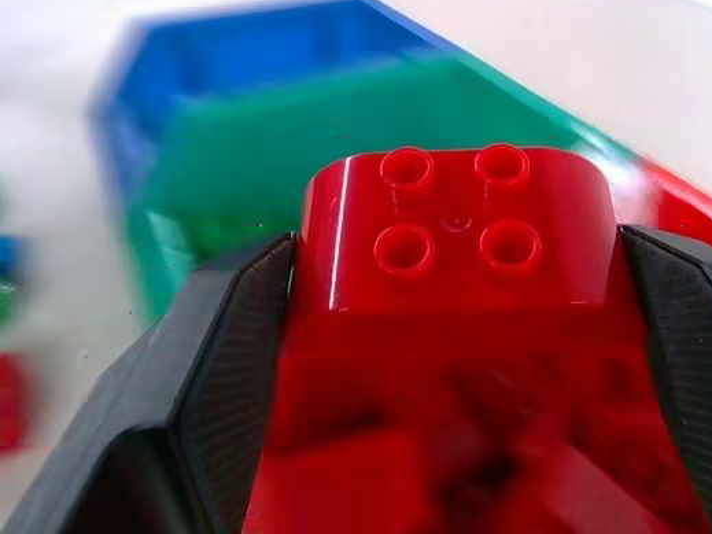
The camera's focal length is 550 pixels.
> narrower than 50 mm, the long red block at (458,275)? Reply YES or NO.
YES
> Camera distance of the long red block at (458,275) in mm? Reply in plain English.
About 85 mm from the camera.
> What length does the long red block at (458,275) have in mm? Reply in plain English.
Roughly 55 mm.
